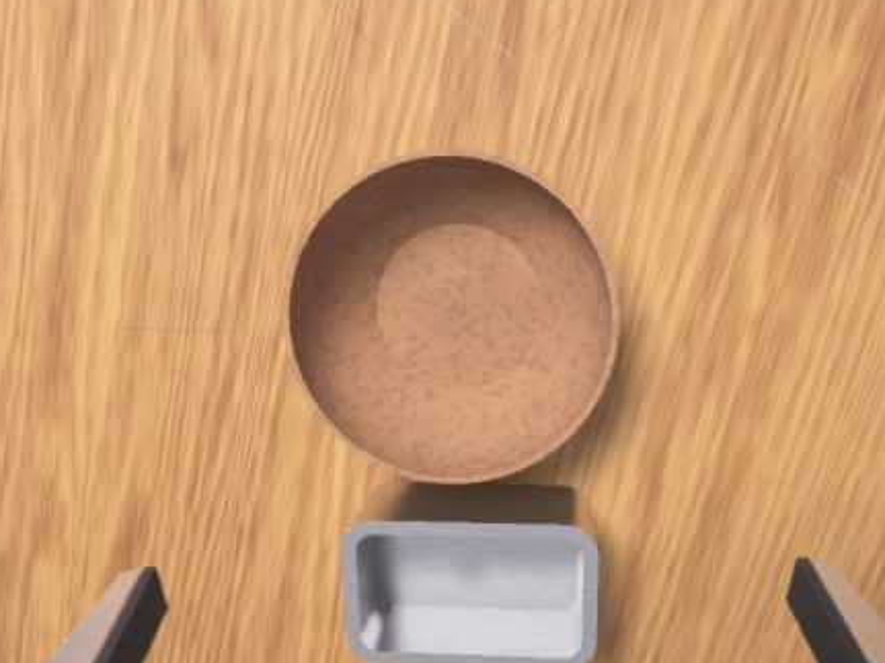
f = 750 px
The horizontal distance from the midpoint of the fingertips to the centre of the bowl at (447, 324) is 3.1 cm.
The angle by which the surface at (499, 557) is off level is 0°.
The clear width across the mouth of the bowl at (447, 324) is 9.8 cm.
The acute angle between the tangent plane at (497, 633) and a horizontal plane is 90°.
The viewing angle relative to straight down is 12°.
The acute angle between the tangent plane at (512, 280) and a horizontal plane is 0°.
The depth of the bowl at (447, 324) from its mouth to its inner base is 3.4 cm.
